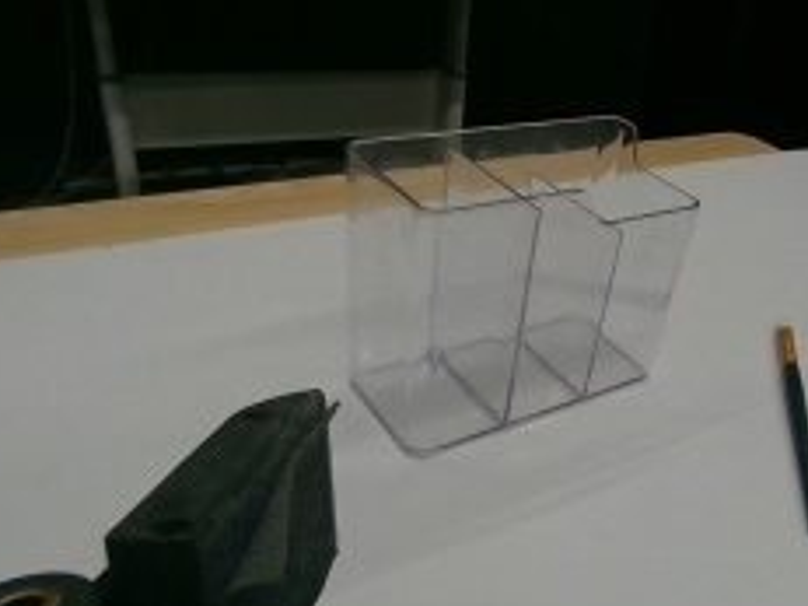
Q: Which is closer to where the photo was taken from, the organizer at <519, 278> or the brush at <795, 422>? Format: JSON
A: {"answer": "organizer"}
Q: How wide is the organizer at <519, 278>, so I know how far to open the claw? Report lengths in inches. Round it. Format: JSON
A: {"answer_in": 5}
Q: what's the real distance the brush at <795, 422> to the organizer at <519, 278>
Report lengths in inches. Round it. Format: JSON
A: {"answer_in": 6}
